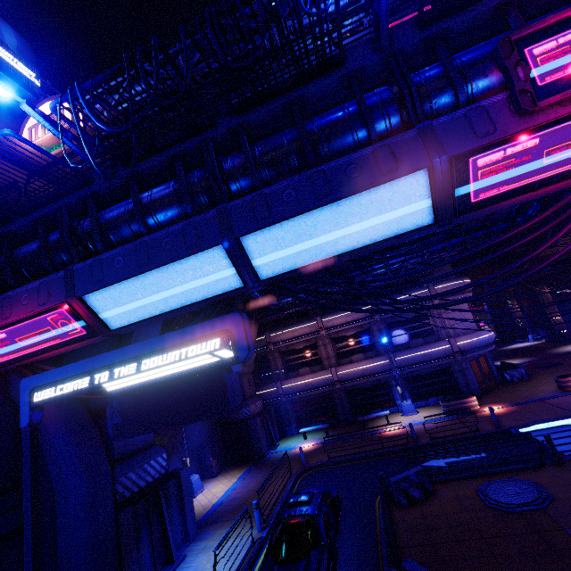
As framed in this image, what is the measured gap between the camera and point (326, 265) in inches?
301

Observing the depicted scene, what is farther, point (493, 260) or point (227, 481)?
point (493, 260)

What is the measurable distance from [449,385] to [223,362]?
79.4ft

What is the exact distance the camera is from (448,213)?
6.64 metres

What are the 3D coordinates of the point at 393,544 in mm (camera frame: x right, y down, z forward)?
(3180, 7667, 8445)

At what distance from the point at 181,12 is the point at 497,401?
64348mm

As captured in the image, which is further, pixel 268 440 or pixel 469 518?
pixel 268 440

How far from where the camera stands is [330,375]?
2467 centimetres

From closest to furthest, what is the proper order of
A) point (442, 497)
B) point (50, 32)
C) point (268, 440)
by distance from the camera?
1. point (442, 497)
2. point (268, 440)
3. point (50, 32)

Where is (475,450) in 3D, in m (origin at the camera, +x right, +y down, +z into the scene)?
(9.43, 8.15, 14.13)

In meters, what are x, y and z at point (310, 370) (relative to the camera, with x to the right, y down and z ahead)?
(2.33, 7.79, 26.11)

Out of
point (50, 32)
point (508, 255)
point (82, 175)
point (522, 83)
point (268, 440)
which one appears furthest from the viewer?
point (50, 32)

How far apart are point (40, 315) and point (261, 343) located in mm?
19650

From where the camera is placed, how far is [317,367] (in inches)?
1025

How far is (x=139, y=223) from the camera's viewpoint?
7.97 meters

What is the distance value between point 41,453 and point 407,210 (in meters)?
13.6

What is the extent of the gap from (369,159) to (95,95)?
20.3 feet

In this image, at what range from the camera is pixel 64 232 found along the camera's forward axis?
332 inches

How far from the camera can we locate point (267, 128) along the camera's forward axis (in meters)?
7.90

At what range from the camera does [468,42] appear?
6961 millimetres

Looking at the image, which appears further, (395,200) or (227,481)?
(227,481)

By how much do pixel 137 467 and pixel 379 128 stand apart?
14683mm

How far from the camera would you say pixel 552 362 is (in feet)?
86.2
